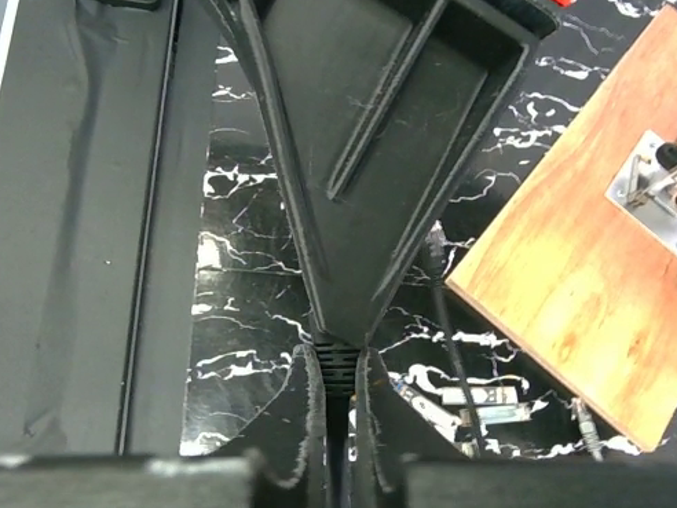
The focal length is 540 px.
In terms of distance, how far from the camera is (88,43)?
467 mm

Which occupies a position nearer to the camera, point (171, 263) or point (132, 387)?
point (132, 387)

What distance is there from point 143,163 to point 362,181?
1.177 feet

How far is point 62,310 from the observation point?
1.277 feet

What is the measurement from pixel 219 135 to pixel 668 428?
1.512 ft

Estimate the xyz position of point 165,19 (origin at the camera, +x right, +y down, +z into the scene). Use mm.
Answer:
(-152, -206, 490)

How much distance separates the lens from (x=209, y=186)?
44.6cm

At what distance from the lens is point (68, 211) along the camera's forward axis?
41.5cm

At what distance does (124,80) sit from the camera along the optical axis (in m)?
0.462

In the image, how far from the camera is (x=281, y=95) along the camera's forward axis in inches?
4.76

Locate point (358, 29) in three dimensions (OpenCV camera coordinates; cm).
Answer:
(0.4, -4.9, 12.2)

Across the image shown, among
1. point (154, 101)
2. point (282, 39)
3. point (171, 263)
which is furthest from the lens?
point (154, 101)

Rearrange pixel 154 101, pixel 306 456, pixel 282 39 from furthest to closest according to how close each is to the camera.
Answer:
pixel 154 101
pixel 282 39
pixel 306 456

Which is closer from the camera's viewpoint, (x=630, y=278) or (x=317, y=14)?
(x=317, y=14)

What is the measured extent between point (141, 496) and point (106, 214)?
425 millimetres

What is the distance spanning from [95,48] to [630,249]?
0.502 m

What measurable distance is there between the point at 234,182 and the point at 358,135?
1.117 feet

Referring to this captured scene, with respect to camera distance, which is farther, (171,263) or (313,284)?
(171,263)

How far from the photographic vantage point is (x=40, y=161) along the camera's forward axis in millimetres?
424

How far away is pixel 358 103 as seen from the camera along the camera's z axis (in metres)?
0.124

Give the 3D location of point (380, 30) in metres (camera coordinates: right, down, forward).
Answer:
(0.009, -0.050, 0.123)

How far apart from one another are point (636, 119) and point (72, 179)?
1.727ft

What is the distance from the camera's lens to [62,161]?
16.82 inches
